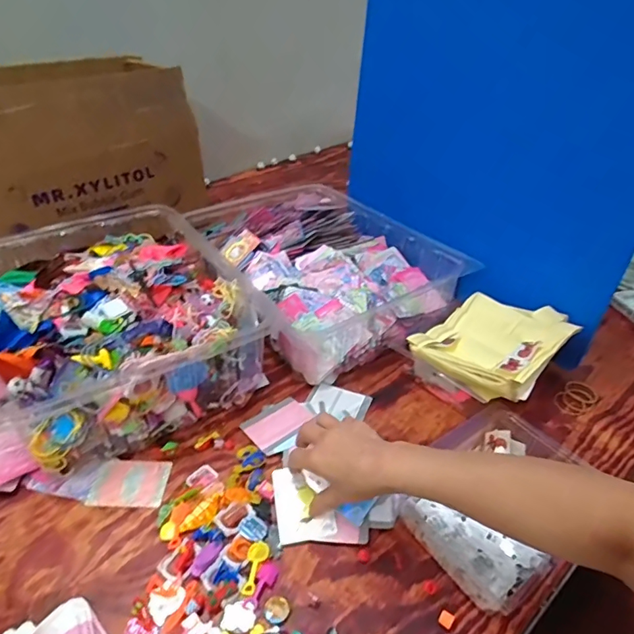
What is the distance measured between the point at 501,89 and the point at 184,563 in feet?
2.174

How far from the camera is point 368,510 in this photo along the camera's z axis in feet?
1.721

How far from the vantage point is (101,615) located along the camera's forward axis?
0.449m

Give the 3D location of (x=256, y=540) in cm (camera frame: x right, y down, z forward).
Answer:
(-6.5, 23.9, 50.2)

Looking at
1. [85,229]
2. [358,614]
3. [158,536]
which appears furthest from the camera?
[85,229]

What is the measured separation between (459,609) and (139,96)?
0.976 meters

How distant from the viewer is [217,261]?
2.396ft

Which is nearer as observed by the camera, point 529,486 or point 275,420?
point 529,486

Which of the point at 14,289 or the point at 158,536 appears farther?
the point at 14,289

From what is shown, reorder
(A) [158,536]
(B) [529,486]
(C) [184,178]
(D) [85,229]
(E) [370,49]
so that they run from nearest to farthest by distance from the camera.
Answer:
1. (B) [529,486]
2. (A) [158,536]
3. (D) [85,229]
4. (E) [370,49]
5. (C) [184,178]

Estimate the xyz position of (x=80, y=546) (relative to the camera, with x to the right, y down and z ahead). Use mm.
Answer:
(-254, 247, 506)

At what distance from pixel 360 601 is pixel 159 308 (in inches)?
16.41

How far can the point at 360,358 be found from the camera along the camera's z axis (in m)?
0.711

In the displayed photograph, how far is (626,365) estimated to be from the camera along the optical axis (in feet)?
2.422

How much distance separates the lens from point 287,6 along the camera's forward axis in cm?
142.9

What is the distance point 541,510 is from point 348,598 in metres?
0.214

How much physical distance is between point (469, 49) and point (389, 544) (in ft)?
1.908

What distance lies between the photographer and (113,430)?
56.4cm

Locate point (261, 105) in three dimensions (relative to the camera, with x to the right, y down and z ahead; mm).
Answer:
(-200, -757, 1685)

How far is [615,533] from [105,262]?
694 millimetres

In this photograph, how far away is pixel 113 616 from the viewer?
0.448m

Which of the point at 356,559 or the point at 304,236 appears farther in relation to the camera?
the point at 304,236

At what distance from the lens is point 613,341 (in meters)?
0.779
